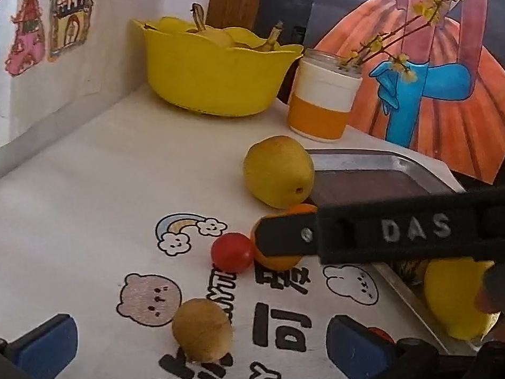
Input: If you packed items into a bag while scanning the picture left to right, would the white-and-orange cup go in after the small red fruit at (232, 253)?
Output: yes
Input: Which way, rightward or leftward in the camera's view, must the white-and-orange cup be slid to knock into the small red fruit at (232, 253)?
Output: leftward
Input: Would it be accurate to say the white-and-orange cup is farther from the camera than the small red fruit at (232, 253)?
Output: yes
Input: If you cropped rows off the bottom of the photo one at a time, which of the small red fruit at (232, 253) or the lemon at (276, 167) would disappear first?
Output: the small red fruit
